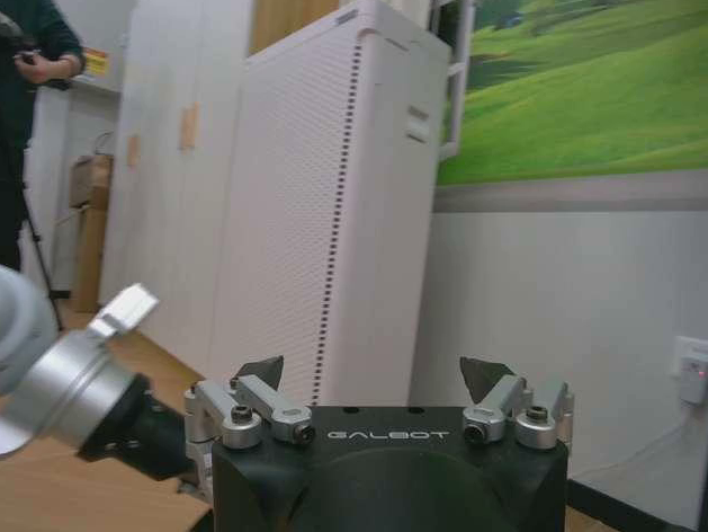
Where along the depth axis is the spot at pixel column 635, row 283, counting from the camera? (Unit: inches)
Roughly 37.5 in from the viewpoint.
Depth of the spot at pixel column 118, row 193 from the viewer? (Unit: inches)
Roughly 94.2 in from the viewpoint.
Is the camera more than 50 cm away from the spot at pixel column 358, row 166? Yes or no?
yes
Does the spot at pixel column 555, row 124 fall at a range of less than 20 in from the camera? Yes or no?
no
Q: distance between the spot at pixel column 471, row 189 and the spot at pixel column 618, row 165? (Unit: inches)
Roughly 15.4 in.
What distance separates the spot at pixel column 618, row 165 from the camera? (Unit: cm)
Approximately 99.6 cm.
